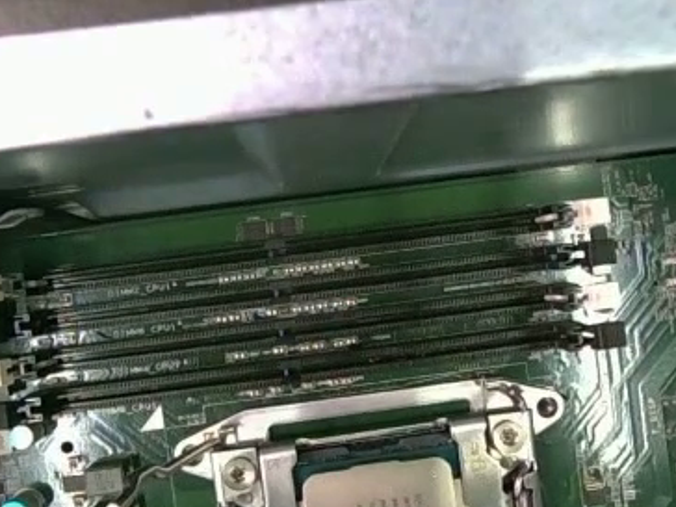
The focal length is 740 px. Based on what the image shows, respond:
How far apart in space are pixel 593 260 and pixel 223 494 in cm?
11.0

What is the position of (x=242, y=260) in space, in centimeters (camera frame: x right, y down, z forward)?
(-2.5, 0.2, 19.1)

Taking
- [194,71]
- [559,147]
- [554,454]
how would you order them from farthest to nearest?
[554,454] → [559,147] → [194,71]

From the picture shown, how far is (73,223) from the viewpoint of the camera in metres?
0.191

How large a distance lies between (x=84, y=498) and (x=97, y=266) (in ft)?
0.197

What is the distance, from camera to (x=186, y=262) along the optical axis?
191 mm

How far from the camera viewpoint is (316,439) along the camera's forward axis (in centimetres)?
18.6

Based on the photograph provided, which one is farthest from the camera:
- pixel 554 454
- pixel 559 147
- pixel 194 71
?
pixel 554 454

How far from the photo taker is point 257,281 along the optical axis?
0.191 m

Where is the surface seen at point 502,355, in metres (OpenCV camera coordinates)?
(0.043, 0.027, 0.193)

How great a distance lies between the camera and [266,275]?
191 millimetres

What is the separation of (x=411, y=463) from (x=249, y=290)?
60mm

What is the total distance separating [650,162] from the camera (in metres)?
0.196

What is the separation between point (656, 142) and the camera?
0.183 metres

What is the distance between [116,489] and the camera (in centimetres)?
18.5

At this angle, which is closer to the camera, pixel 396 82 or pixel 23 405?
pixel 396 82

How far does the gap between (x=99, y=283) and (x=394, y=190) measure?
0.079m

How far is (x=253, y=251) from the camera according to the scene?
0.191m

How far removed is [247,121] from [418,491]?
0.516 feet

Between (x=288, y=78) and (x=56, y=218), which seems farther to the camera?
(x=56, y=218)

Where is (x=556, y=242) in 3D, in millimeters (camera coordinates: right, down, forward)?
(56, -3, 189)

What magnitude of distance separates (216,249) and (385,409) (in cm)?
6.0

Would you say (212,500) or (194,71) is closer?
(194,71)
